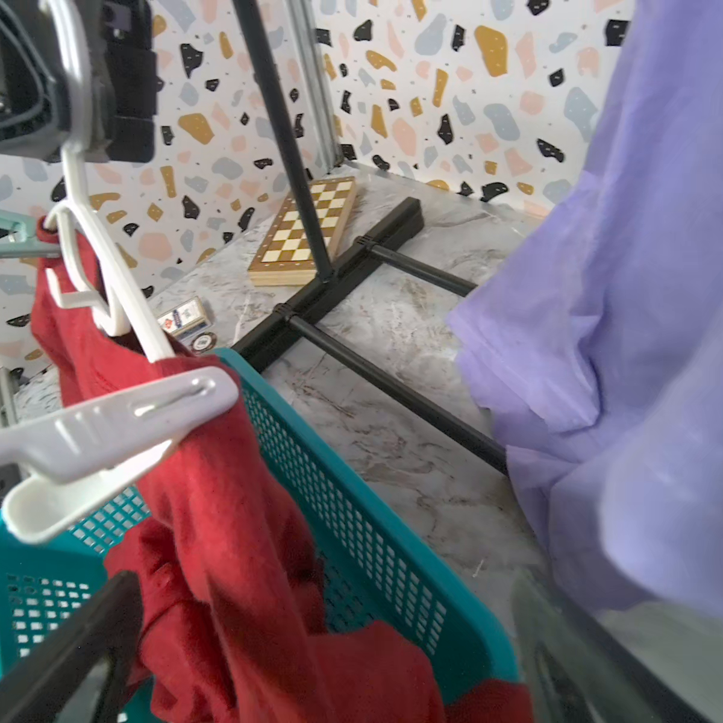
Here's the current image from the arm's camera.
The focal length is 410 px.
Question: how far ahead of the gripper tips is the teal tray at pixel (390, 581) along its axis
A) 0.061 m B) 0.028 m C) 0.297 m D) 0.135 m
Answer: D

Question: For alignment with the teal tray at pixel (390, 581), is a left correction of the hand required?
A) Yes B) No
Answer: B

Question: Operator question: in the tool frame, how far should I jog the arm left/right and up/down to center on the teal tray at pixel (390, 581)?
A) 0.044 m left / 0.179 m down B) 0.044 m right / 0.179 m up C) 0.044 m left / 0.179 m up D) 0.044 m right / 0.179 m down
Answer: D

